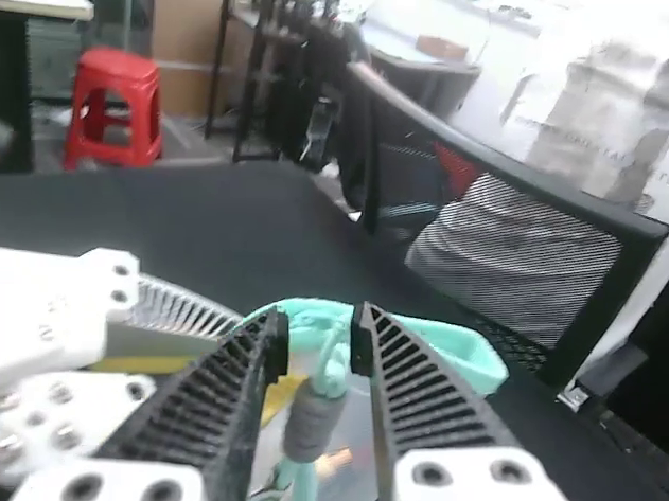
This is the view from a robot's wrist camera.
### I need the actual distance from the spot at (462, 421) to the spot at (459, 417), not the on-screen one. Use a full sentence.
From the spot at (462, 421) to the spot at (459, 417) it is 0.002 meters.

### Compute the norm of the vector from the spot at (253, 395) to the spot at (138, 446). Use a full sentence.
The spot at (253, 395) and the spot at (138, 446) sit about 0.026 meters from each other.

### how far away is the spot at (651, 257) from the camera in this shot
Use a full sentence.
As far as I can tell, the spot at (651, 257) is 0.573 meters from the camera.

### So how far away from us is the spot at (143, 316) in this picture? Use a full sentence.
The spot at (143, 316) is at a depth of 0.144 meters.

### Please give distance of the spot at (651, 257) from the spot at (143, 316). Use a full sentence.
The distance from the spot at (651, 257) to the spot at (143, 316) is 0.607 meters.

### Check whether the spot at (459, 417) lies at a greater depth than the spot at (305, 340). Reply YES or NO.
NO.

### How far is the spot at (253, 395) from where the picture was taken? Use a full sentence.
Measured from the camera, the spot at (253, 395) is 0.099 meters away.

